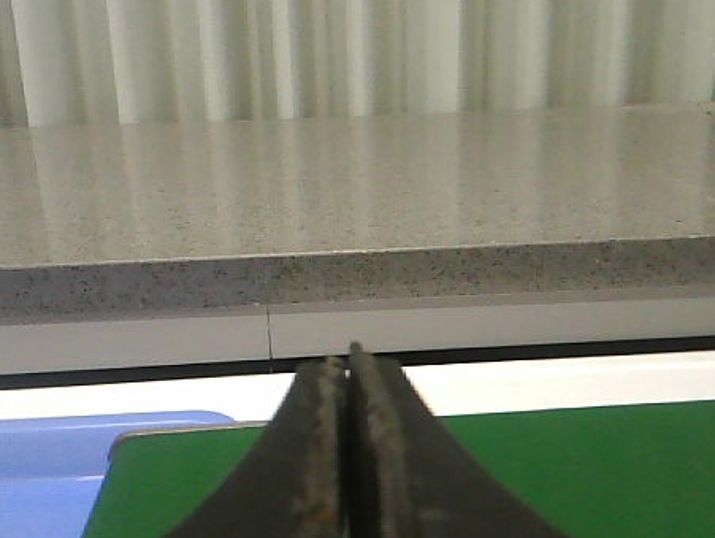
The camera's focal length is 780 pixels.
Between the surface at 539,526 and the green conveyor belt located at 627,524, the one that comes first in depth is the surface at 539,526.
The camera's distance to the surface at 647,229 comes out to 23.4 inches.
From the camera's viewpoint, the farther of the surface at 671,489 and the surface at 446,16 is the surface at 446,16.
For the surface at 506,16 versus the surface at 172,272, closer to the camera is the surface at 172,272.
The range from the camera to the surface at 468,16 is 40.9 inches.
